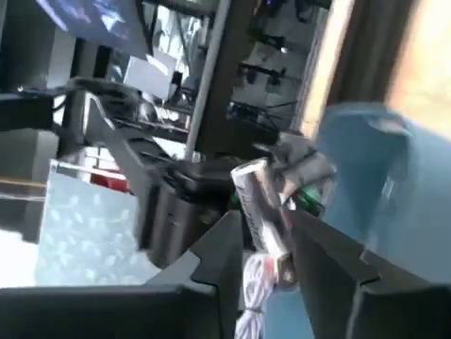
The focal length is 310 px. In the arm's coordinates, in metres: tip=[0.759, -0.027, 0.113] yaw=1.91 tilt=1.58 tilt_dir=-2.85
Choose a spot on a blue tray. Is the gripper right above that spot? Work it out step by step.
Blue tray: at (425, 208)
Going straight down, the gripper lands at: (437, 261)
Offset right in the image ≈ 0.019 m (measured parallel to the ground, though from here the point appears left of the landing spot)
Offset up in the image ≈ 0.000 m
Image right, in the arm's axes = (cos(yaw), sin(yaw)) = (cos(1.91), sin(1.91)) = (-0.333, 0.943)
Image up, in the arm's axes = (-sin(yaw), cos(yaw)) = (-0.943, -0.333)
Move = offset right × image right + offset up × image up = 0.019 × (-0.333, 0.943) + 0.000 × (-0.943, -0.333) = (-0.006, 0.018) m
New position = tip + move = (0.759, -0.027) + (-0.006, 0.018) = (0.753, -0.009) m
Length of the move = √((-0.006)² + 0.018²) = 0.019 m
Lined up (within 0.02 m)? 0.019 < 0.02, so yes
